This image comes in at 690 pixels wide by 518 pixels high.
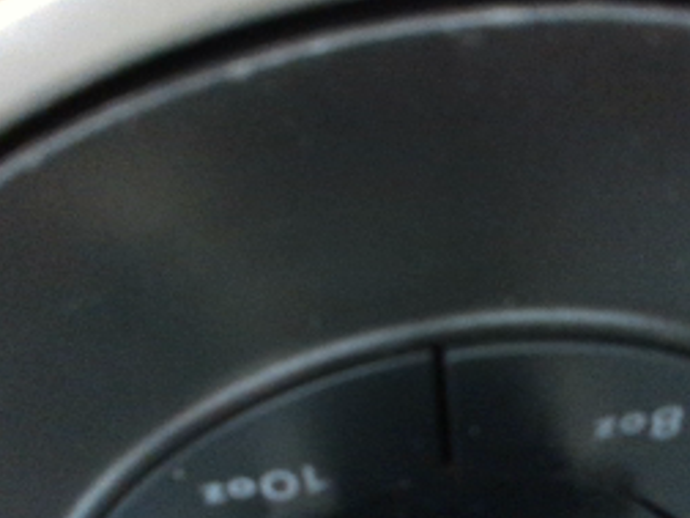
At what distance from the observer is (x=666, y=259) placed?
0.05 metres

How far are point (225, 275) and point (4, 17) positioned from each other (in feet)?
0.06

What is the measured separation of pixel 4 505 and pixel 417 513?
2.9 centimetres

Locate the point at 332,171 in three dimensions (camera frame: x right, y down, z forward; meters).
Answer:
(-0.001, -0.005, 0.044)

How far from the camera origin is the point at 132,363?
5.1cm

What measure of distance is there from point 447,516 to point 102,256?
3.3 cm

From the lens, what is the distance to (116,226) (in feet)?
0.15

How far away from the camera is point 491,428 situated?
5.7cm

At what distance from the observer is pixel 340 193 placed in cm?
4.5

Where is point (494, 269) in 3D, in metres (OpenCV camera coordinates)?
(0.009, 0.001, 0.049)

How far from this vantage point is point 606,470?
6.1 centimetres

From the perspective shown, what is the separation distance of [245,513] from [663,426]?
30 millimetres

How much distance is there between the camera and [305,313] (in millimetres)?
50

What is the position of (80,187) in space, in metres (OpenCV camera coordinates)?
(-0.014, -0.004, 0.044)

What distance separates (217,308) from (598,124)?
0.02m

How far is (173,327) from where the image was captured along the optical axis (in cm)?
5.0

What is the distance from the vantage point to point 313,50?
41 mm

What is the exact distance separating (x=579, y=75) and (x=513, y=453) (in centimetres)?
2.8
